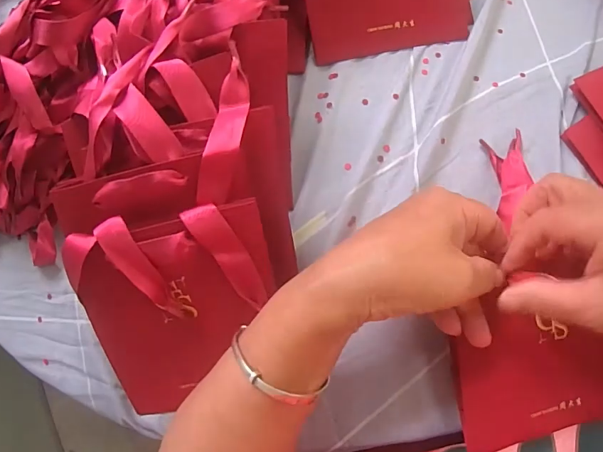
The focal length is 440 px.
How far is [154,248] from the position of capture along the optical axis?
248 mm

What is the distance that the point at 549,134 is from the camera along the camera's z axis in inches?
12.39

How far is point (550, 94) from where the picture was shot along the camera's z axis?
0.325 m

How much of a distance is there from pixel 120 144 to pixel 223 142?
0.073 meters

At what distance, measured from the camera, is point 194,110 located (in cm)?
26.1

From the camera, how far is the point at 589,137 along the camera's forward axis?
12.02 inches

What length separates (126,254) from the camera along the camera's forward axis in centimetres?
24.1

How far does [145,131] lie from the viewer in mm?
247

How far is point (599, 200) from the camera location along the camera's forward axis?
19.2 cm

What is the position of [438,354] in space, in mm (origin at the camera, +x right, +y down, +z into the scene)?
(93, 91, 288)

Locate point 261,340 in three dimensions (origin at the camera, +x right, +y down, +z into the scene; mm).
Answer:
(-22, 57, 218)

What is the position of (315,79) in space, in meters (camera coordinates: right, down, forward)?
(0.007, -0.121, 0.350)

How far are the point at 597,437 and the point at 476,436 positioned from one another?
0.271ft

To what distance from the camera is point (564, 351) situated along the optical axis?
0.251m
